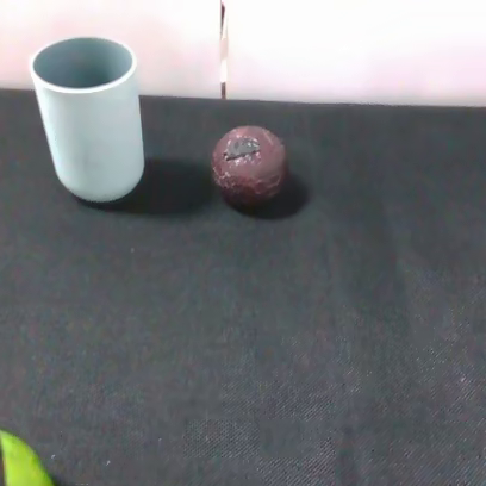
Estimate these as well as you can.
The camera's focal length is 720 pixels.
> What gripper opening do I need for the cup near [91, 116]?
66 millimeters
> Looking at this picture, how long is the cup near [91, 116]?
117 millimeters
> What is the distance between the camera and the cup near [91, 116]?
494 millimeters
